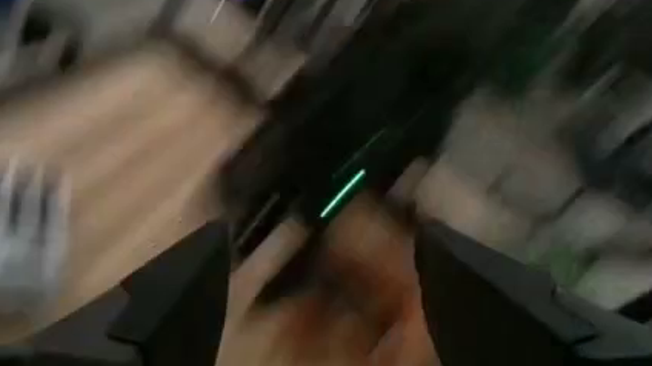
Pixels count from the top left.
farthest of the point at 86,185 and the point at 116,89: The point at 116,89
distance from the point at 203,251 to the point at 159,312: 2.3 centimeters
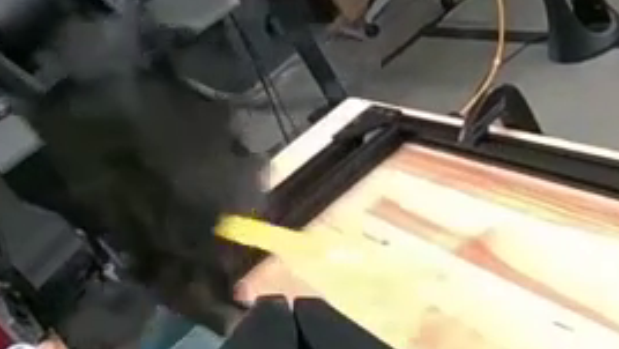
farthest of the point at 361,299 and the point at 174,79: The point at 361,299
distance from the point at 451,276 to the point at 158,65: 30.3 centimeters
